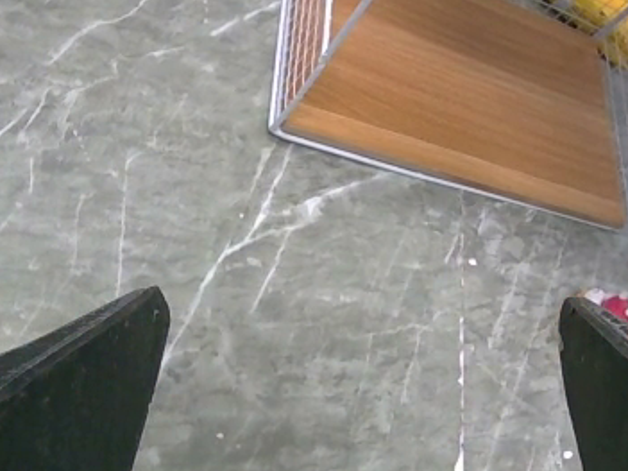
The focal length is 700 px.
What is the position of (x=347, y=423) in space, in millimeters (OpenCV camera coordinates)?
(20, 107, 399)

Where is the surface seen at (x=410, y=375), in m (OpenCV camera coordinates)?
(0.060, 0.085, 0.427)

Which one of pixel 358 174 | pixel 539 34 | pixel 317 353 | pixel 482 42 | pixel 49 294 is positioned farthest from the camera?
pixel 539 34

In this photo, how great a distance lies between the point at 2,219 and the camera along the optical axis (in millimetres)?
368

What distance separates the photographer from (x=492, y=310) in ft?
1.540

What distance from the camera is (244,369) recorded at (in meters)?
0.387

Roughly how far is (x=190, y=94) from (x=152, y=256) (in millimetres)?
109

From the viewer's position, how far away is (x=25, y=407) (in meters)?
0.099

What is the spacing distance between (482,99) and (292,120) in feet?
0.536

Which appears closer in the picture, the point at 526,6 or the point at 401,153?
the point at 401,153

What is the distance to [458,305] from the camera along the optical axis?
1.510 feet

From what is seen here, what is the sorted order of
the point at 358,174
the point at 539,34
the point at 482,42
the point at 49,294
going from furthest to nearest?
the point at 539,34 > the point at 482,42 > the point at 358,174 > the point at 49,294

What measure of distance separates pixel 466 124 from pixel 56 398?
0.438 meters

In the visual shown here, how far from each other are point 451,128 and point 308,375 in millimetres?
211

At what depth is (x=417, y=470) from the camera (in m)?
0.405

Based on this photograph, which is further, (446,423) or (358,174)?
(358,174)

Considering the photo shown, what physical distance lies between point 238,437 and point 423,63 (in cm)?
29.5

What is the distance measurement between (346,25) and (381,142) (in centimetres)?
12.5

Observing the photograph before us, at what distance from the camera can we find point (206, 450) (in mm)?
364

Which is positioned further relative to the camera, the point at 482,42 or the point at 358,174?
the point at 482,42

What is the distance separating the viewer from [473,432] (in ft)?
1.406

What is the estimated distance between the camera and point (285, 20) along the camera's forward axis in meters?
0.486

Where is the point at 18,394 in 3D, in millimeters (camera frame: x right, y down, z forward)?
(-39, 21, 97)
